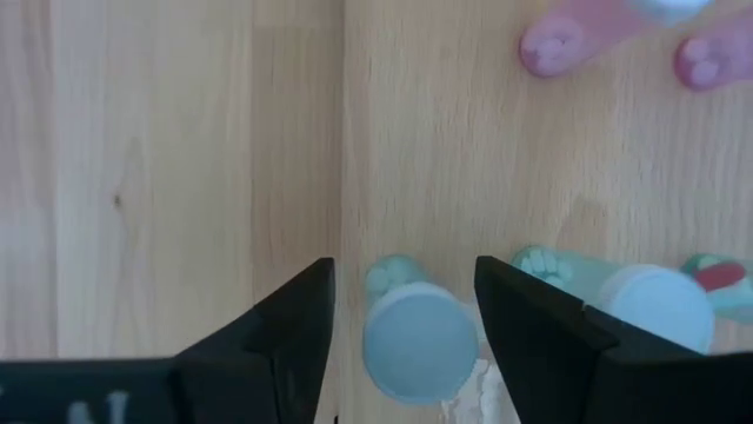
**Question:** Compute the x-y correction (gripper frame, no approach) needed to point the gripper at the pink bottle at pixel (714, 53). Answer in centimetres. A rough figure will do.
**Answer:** right: 11 / up: 6

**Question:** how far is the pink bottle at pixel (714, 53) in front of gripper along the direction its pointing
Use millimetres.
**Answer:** 49

